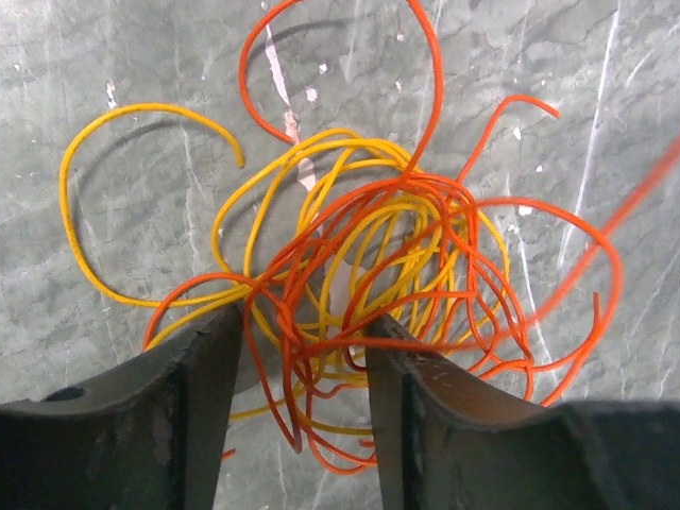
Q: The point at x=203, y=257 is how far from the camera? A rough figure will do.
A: 0.14 metres
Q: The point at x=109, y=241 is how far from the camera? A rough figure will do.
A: 0.13 metres
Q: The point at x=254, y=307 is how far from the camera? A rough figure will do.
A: 0.15 metres
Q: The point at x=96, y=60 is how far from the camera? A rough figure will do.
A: 0.12 metres
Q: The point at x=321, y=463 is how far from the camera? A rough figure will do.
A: 0.17 metres
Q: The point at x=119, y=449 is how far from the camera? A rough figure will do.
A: 0.06 metres
